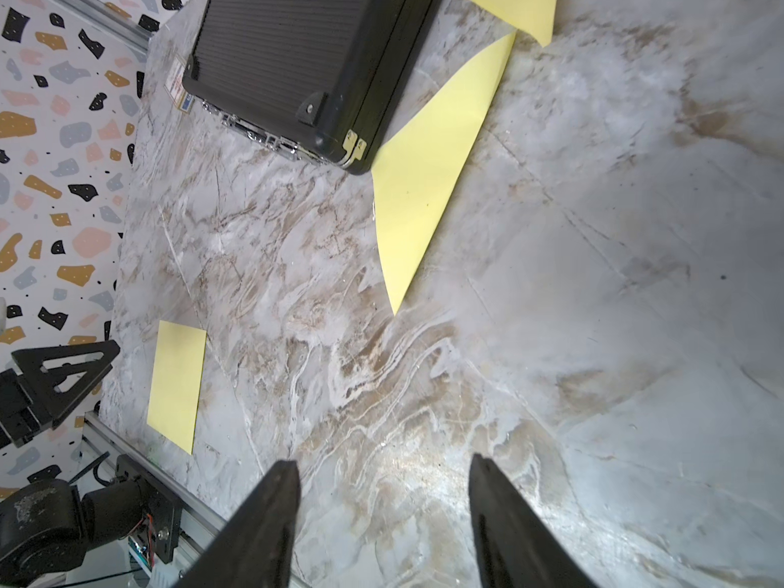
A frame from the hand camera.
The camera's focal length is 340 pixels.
Question: How far are the fingers' ends from the paper near [420, 159], in mm? Roughly is fine. Just the number.
Answer: 220

Question: Could you tell me how far to the left or right the black case near [306, 51] is from the fingers, in mm? Roughly is fine.
Answer: left by 67

Question: How much higher or lower than the tool line is the black case near [306, 51], as seen by the wrist camera, in mm? Roughly is fine.
Answer: up by 121

Question: How far must the end effector move forward until its tips are level with the black case near [306, 51], in mm? Roughly is fine. Just the number.
Answer: 262

